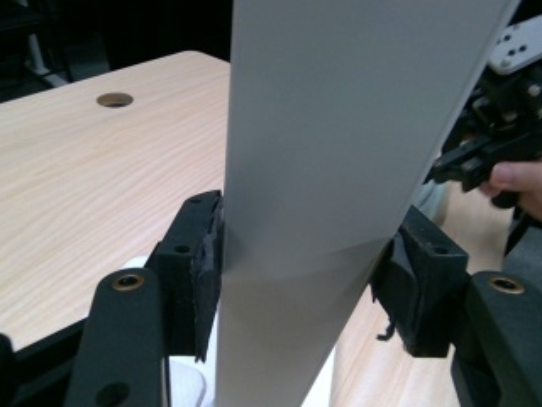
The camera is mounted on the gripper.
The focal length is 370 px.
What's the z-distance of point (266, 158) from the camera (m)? 0.076 metres
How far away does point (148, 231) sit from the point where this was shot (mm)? 331 millimetres
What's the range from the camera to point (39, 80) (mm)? 1748 millimetres
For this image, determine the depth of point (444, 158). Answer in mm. 296 millimetres
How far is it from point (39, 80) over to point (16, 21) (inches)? 20.3 inches
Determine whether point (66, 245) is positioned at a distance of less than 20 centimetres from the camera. nope
